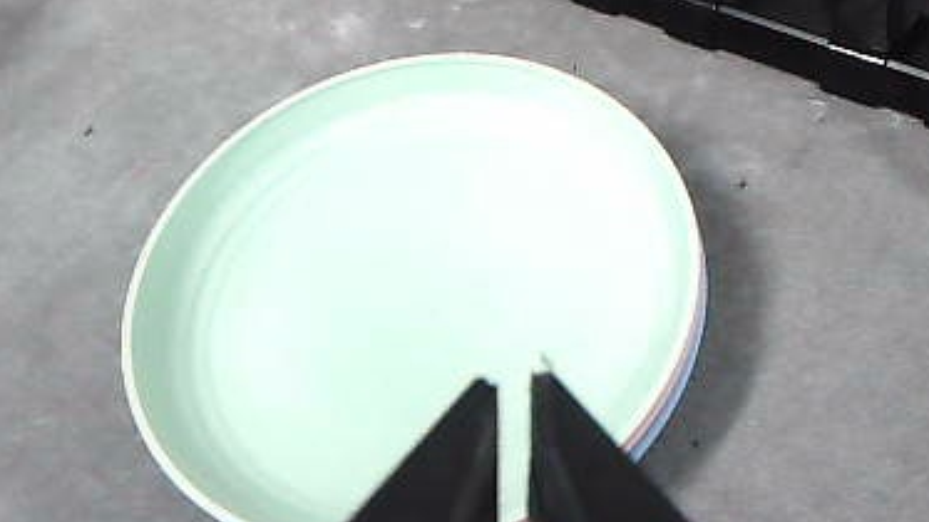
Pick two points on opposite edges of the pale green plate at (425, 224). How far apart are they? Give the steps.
Actual size ≈ 20.1 cm
Edge pixels: (125, 322), (700, 288)
Size in pixels = sqrt((700 - 125)^2 + (322 - 288)^2) = 576 px
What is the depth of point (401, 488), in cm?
9.5
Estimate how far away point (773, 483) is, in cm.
35.4
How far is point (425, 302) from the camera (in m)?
0.415
